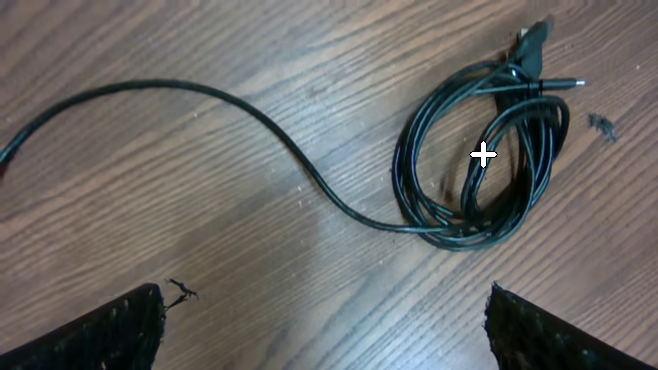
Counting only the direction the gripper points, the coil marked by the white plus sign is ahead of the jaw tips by 4.7 inches.
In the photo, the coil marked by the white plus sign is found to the right of the gripper.
